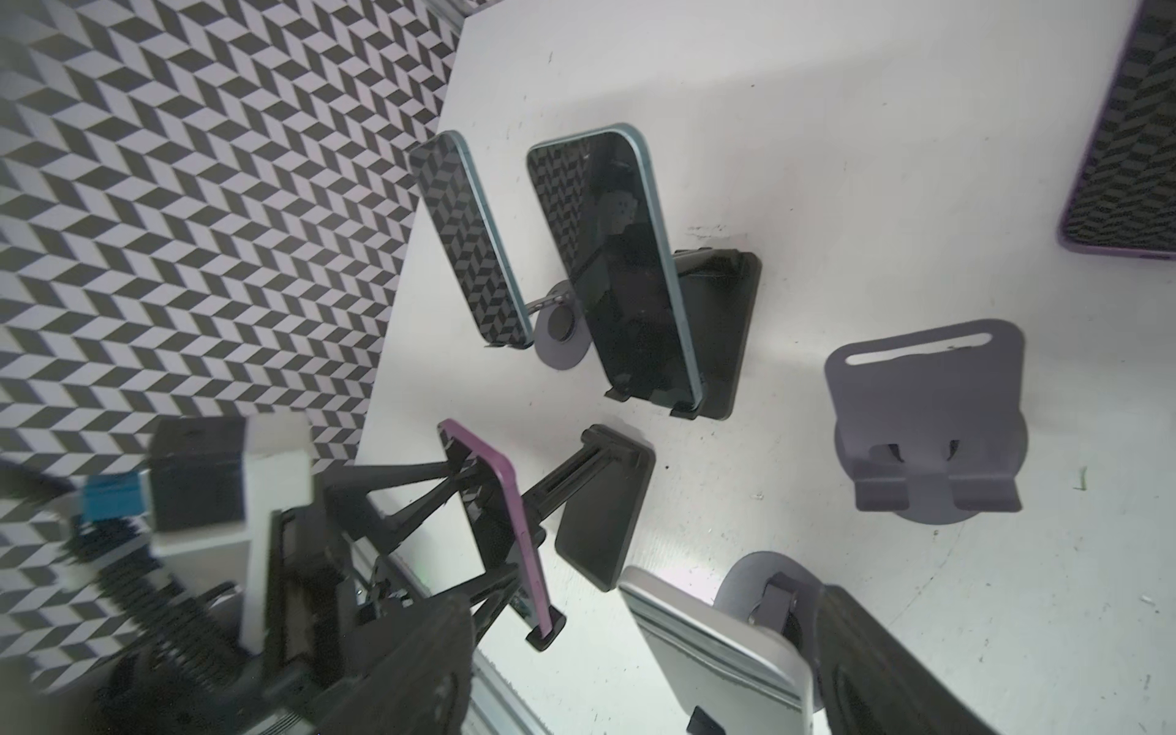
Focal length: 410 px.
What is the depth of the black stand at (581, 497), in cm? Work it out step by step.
Physical span ~ 8.1 cm
Edge pixels: (543, 479), (635, 523)
Span in the image = sqrt((635 - 543)**2 + (523 - 479)**2) = 102 px
Distance from the camera = focal length * physical span / span in the image = 410 * 8.1 / 102 = 32.6 cm
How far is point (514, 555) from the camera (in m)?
0.240
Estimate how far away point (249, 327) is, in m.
0.548
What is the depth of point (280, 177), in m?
0.537
